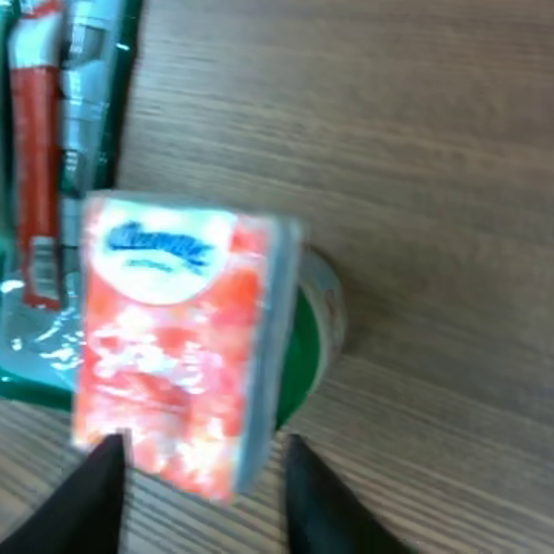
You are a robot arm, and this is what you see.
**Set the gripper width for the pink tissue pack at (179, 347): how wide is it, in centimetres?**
5.3

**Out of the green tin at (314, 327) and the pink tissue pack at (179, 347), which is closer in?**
pink tissue pack

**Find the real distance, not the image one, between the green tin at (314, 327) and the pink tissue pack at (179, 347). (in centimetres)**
5.1

